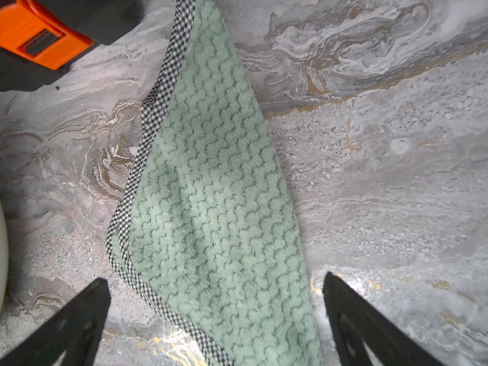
Q: offset fingertips→the checked edging at x=138, y=166, gripper frame, all three axes
Use inches. Use a full sentence.
A: In the end effector's own frame, reaching the checked edging at x=138, y=166 takes a move of 2 in to the left, 1 in up and 3 in forward.
